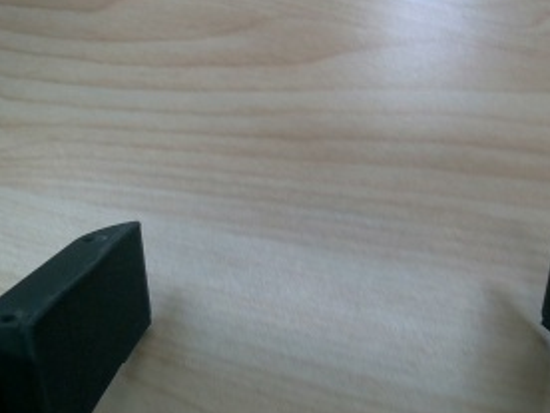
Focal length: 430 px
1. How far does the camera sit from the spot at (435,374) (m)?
0.105m
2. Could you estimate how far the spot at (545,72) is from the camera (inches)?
6.1in
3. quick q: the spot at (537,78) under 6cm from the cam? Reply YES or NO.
NO
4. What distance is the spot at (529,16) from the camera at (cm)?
17.1cm
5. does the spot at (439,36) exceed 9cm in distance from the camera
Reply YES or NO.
YES
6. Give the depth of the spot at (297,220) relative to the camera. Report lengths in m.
0.129m
